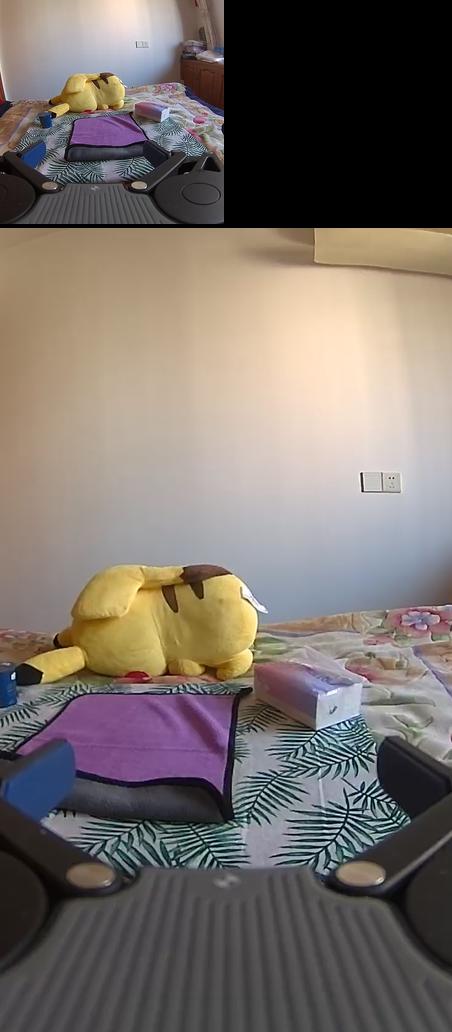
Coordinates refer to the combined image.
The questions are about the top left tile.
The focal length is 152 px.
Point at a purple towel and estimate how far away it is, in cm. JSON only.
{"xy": [106, 130], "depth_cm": 60.7}
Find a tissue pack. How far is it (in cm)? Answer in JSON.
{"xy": [152, 110], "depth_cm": 65.9}
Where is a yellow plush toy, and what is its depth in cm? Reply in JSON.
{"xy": [91, 92], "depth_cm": 88.2}
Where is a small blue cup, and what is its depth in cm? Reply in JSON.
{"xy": [45, 118], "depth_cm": 66.1}
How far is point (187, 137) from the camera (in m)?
0.488
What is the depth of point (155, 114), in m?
0.646
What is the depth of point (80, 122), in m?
0.702
